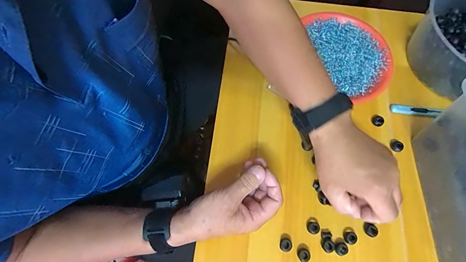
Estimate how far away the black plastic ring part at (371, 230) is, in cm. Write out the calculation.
Endpoints: (363, 230), (378, 230)
Actual span ~ 2.1 cm
Apparent span = 378 - 363 = 15 px
Focal length ~ 260 px
Depth = focal length * actual span / apparent span = 260 * 2.1 / 15 = 36.4 cm
